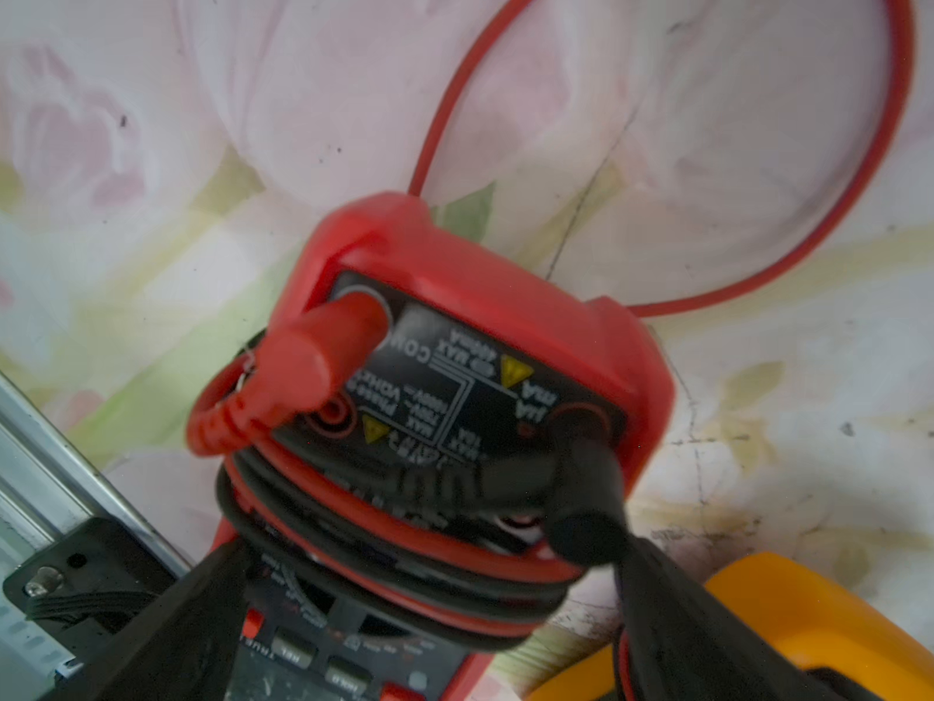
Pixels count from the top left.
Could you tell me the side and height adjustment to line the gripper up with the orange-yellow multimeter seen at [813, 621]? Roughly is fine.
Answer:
right 101 millimeters; down 22 millimeters
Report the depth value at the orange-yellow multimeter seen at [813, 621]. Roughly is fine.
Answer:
around 105 millimeters
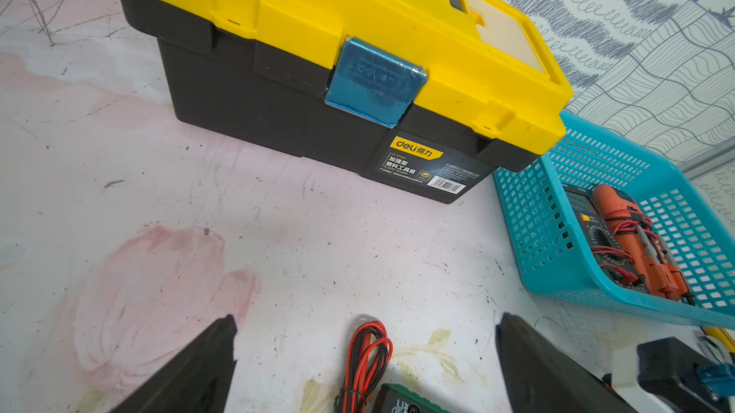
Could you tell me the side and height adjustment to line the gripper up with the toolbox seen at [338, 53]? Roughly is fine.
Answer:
left 21 millimeters; up 72 millimeters
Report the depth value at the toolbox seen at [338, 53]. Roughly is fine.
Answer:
around 197 millimeters
